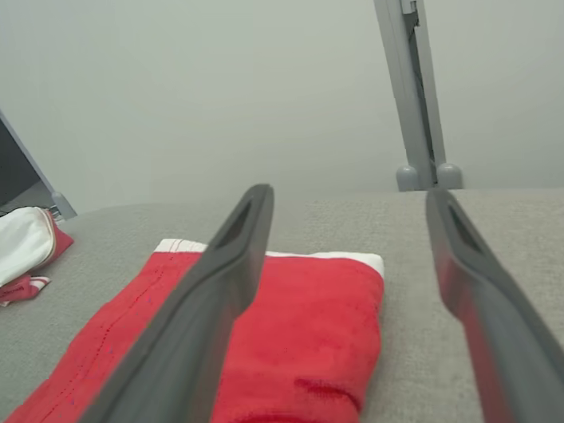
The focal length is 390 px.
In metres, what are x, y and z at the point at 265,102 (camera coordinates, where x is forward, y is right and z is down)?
(0.694, -0.030, -0.194)

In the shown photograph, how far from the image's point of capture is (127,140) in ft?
3.013

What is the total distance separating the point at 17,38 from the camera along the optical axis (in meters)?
0.895

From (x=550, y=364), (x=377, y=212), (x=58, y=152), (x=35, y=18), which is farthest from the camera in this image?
(x=58, y=152)

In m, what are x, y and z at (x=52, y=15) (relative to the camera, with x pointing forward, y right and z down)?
(0.811, -0.450, -0.387)

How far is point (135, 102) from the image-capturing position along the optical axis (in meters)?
0.843

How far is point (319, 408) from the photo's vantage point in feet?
0.565

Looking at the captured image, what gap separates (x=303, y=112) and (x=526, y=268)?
0.500m

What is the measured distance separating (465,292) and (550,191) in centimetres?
30.0

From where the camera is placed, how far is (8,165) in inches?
82.85

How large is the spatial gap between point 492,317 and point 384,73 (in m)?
0.560

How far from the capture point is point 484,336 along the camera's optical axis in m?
0.068

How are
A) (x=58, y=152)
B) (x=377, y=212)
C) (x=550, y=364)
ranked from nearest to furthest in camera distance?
(x=550, y=364)
(x=377, y=212)
(x=58, y=152)

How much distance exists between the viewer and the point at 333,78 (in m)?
0.609

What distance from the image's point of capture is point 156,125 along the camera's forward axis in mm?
852

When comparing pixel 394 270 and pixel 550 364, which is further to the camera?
pixel 394 270

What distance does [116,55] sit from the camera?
0.793 metres

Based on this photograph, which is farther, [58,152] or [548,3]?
[58,152]

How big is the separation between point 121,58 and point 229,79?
0.792ft

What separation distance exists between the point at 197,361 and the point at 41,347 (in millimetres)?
343

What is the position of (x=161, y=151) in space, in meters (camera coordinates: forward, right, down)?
(0.888, -0.255, -0.132)

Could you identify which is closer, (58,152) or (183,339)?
(183,339)

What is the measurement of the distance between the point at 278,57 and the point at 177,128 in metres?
0.292
